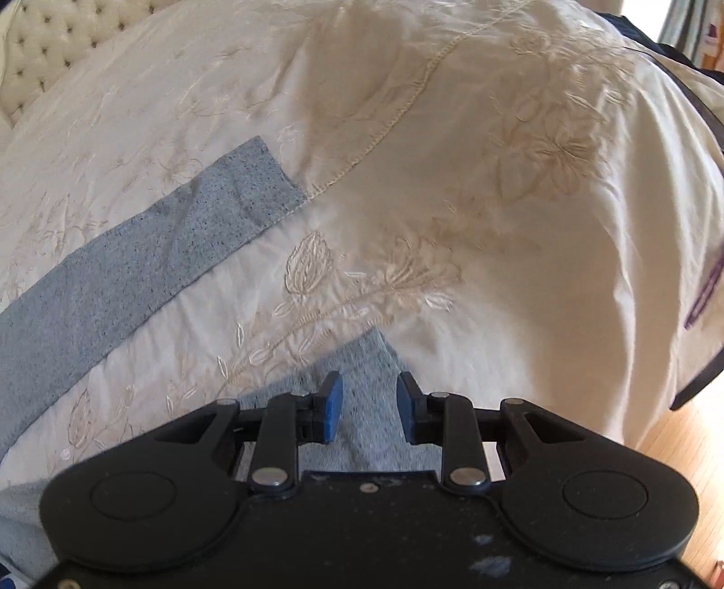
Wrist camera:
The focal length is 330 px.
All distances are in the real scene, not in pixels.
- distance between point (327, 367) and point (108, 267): 0.260 m
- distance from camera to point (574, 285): 0.160 m
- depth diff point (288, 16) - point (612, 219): 0.371 m
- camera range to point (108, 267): 0.261 m
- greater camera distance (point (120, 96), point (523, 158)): point (120, 96)
